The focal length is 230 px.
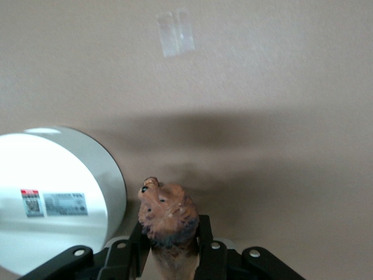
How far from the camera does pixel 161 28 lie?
167mm

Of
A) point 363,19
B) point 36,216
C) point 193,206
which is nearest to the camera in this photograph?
point 193,206

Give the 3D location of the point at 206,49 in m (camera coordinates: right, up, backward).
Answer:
(0.014, 0.070, -0.167)

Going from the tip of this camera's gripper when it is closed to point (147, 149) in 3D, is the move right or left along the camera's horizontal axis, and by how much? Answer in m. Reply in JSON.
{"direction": "left", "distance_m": 0.023}

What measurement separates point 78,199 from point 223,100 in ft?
0.440

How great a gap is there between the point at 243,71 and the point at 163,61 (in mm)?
60

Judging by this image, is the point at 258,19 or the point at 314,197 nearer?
the point at 258,19

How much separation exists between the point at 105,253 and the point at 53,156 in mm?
83

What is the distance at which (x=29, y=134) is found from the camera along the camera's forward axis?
0.517 feet

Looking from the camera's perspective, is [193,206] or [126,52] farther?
[126,52]

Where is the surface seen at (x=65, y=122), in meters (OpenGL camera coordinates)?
(-0.103, 0.017, -0.189)

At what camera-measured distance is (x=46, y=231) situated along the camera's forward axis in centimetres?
17.8

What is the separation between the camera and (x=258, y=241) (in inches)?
7.71

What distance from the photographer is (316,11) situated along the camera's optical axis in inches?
6.12

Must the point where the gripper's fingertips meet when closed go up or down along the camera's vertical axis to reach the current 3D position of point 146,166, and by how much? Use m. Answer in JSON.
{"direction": "up", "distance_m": 0.043}

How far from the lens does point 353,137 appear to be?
171mm

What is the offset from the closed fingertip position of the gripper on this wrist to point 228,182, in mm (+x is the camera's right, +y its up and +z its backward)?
(43, 29, -23)

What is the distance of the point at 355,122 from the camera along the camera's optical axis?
0.552ft

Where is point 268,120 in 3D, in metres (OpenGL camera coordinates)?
(0.062, 0.017, -0.174)

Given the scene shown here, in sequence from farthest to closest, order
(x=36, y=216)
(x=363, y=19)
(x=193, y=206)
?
(x=36, y=216) > (x=363, y=19) > (x=193, y=206)

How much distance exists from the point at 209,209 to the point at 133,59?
137mm

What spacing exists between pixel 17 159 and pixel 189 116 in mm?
131

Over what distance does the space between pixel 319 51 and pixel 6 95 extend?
0.820ft

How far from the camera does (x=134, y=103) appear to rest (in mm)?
180

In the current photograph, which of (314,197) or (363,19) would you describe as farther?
(314,197)

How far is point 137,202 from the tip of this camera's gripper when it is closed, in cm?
5.1

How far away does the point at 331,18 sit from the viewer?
155 millimetres
